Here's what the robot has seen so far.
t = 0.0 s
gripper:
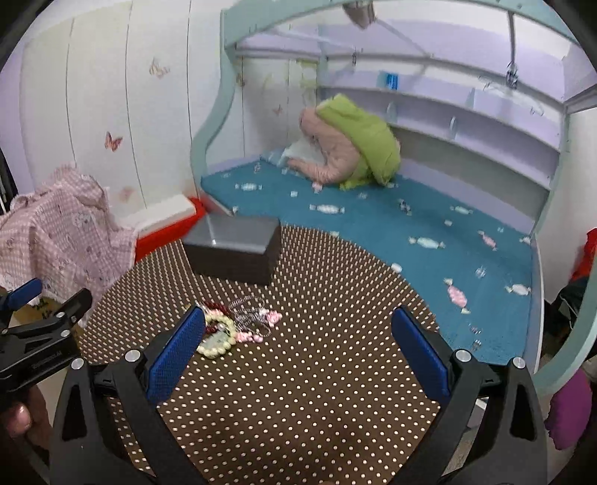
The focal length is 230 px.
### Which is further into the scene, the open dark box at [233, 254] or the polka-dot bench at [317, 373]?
Between the open dark box at [233, 254] and the polka-dot bench at [317, 373], the more distant from the lens is the open dark box.

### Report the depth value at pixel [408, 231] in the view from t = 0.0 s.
Pixel [408, 231] in the view from t = 0.0 s is at a depth of 97.3 cm.

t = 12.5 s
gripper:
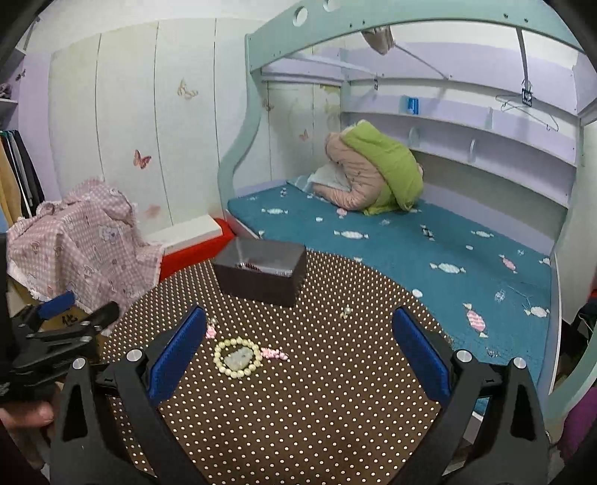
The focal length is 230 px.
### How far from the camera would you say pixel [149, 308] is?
Pixel [149, 308] has a depth from the camera of 35.7 cm.

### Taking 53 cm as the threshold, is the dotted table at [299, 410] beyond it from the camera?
Nope

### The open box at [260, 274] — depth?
The camera sees the open box at [260, 274] at a depth of 34.6 cm.

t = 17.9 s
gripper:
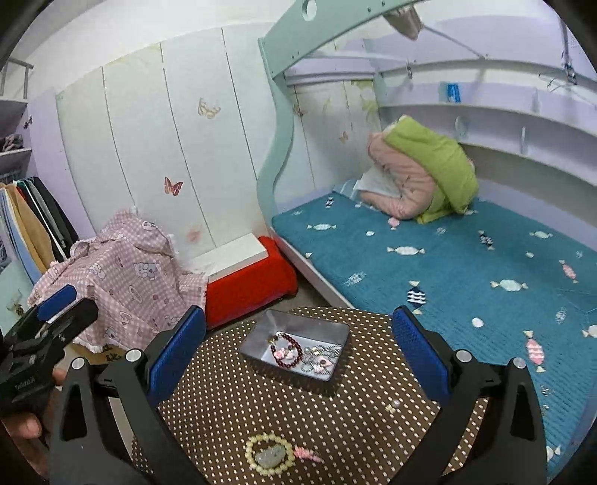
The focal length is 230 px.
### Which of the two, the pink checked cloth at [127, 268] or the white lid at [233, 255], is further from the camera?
Of the pair the pink checked cloth at [127, 268] and the white lid at [233, 255], the one farther out is the white lid.

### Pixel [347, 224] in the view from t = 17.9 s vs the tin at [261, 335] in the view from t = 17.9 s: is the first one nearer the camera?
Nope

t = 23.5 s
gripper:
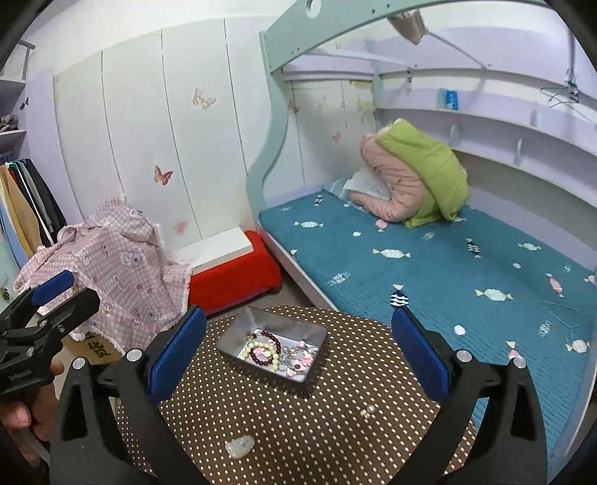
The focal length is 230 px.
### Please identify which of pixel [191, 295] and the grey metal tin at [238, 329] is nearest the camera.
When pixel [191, 295] and the grey metal tin at [238, 329] are compared by distance to the camera, the closer is the grey metal tin at [238, 329].

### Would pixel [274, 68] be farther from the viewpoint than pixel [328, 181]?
Nope

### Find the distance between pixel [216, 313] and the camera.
Measured from the camera, pixel [216, 313] is 136.8 cm away.

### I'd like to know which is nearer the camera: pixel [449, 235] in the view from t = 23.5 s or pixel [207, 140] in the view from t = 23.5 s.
Weighing pixel [449, 235] in the view from t = 23.5 s against pixel [207, 140] in the view from t = 23.5 s for camera distance, the nearer is pixel [449, 235] in the view from t = 23.5 s.

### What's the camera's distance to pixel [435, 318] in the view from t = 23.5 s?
Seen from the camera, pixel [435, 318] in the view from t = 23.5 s lies at a depth of 63.8 cm.

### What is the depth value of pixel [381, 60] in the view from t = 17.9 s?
Relative to the camera, pixel [381, 60] in the view from t = 17.9 s sits at a depth of 128.8 cm.

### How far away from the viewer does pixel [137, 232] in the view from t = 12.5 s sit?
Along the camera's viewing axis, pixel [137, 232] in the view from t = 12.5 s is 105.4 cm out.

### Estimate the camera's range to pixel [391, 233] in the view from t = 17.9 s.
The range from the camera to pixel [391, 233] in the view from t = 17.9 s is 109.8 cm.

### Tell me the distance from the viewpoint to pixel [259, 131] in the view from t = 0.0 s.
Along the camera's viewing axis, pixel [259, 131] in the view from t = 0.0 s is 158.5 cm out.

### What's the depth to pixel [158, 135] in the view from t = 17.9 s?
Measured from the camera, pixel [158, 135] in the view from t = 17.9 s is 106.1 cm away.

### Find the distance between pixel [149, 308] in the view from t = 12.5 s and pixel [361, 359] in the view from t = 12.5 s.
Pixel [361, 359] in the view from t = 12.5 s lies at a distance from pixel [149, 308] in the view from t = 12.5 s of about 37.7 cm.

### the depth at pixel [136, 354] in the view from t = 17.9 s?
The picture puts pixel [136, 354] in the view from t = 17.9 s at a depth of 6.1 cm.

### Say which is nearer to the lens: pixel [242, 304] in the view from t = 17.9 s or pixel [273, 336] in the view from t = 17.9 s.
Between pixel [242, 304] in the view from t = 17.9 s and pixel [273, 336] in the view from t = 17.9 s, the lens is nearest to pixel [273, 336] in the view from t = 17.9 s.

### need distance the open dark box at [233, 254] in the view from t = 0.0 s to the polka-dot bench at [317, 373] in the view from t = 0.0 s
From the open dark box at [233, 254] in the view from t = 0.0 s to the polka-dot bench at [317, 373] in the view from t = 0.0 s it is 19.8 cm.

